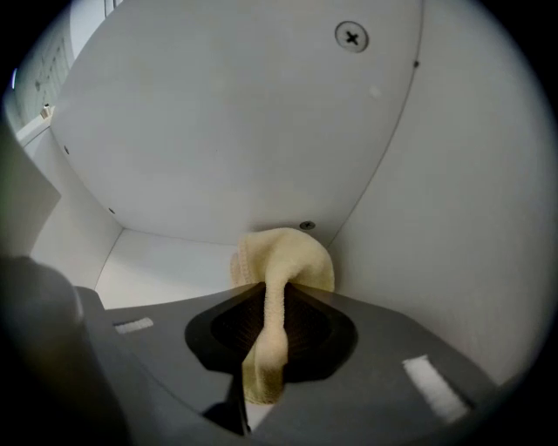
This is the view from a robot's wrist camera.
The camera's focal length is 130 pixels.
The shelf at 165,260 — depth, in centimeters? 14.9 centimeters or so.
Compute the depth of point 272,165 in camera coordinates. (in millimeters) Depth: 74 millimeters.
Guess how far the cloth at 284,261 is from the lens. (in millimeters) That's 104 millimeters.
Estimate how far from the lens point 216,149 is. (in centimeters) It's about 6.7 centimeters away.
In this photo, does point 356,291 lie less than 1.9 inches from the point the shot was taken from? no
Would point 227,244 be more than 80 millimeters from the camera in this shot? yes
